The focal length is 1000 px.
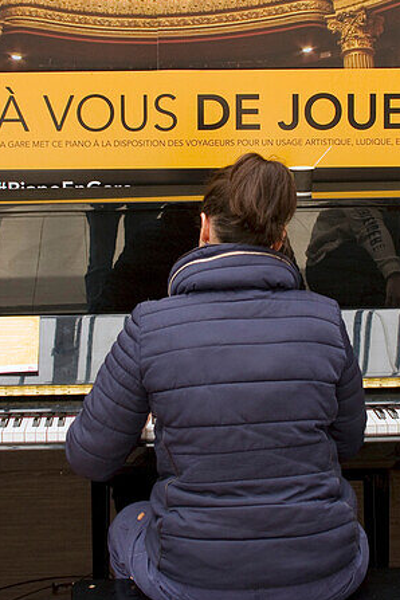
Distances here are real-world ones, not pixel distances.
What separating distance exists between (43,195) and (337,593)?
4.41 ft

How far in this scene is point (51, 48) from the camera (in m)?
3.21

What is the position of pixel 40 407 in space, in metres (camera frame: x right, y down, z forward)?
(-0.39, 0.26, 2.54)

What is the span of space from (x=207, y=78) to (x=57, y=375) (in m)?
0.95

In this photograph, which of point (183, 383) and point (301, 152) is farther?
point (301, 152)

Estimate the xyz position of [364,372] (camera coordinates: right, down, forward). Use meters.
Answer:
(0.42, 0.18, 2.58)

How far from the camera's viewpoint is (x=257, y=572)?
198 cm

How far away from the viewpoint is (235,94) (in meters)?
2.86

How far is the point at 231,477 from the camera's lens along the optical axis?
1946 millimetres

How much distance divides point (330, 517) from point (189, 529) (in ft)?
0.91

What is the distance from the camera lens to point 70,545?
9.34 feet

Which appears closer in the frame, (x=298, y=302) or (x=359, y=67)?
(x=298, y=302)

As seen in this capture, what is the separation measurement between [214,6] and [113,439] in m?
1.67

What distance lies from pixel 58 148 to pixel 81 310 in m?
0.48

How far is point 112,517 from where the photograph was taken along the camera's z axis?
2.77 m

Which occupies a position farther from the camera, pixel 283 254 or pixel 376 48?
pixel 376 48

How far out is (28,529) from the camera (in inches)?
111

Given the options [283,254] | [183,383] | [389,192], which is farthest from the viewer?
[389,192]

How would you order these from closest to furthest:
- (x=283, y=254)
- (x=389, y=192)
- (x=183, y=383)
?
(x=183, y=383), (x=283, y=254), (x=389, y=192)

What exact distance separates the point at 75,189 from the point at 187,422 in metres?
1.05

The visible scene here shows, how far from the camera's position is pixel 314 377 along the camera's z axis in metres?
1.95

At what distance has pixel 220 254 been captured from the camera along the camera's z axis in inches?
78.4

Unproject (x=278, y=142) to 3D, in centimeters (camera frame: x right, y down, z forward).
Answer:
(23, -46, 287)
